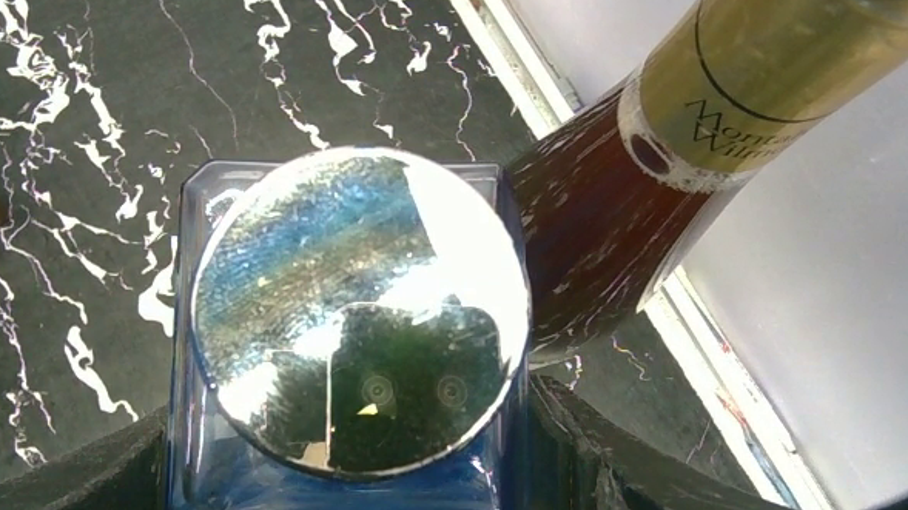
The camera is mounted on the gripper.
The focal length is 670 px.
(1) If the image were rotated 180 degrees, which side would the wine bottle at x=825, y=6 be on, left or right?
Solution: Left.
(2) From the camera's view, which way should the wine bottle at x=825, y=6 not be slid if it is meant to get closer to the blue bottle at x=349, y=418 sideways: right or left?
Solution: Right.
